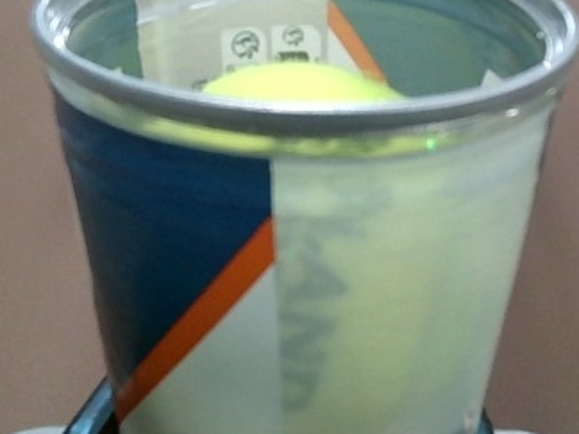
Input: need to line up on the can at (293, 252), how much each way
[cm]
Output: Right 0.6 centimeters, then up 5.7 centimeters.
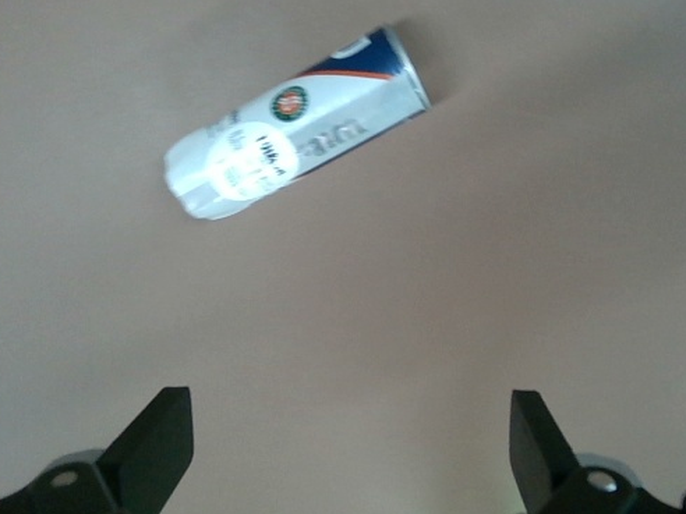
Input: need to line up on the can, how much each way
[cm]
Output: Left 5.8 centimeters, then up 9.4 centimeters.
